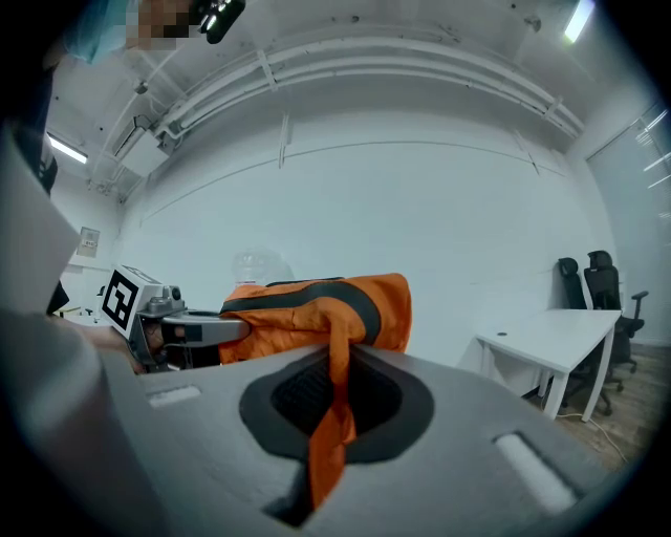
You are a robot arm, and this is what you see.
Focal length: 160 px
Using depth, how far is the spot at (234,217) from the spot at (323,119)?
a. 11.1 cm
b. 117.2 cm
c. 24.4 cm
d. 53.5 cm
Answer:
b.
the camera and the spot at (323,119) less than 50 cm apart?
a. No
b. Yes
Answer:
a.
Find the depth of the spot at (447,359).
a. 122.6 cm
b. 193.4 cm
c. 77.8 cm
Answer:
c.
Check whether the distance from the camera to the spot at (234,217) exceeds 50 cm.
a. Yes
b. No
Answer:
a.
The spot at (331,137) and the spot at (434,221): which of them is farther from the lens?
a. the spot at (434,221)
b. the spot at (331,137)
Answer:
b.
